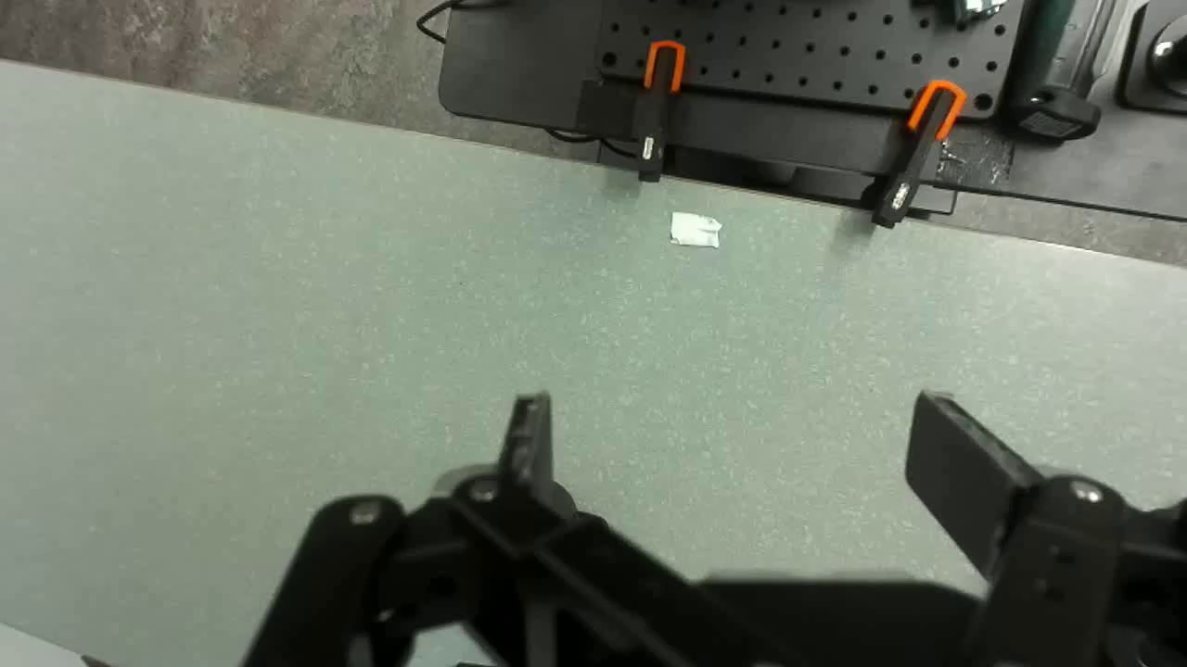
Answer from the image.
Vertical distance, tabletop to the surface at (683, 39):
1.6 centimeters
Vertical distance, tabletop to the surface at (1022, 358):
0.0 centimeters
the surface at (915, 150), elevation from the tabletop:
4.1 centimeters
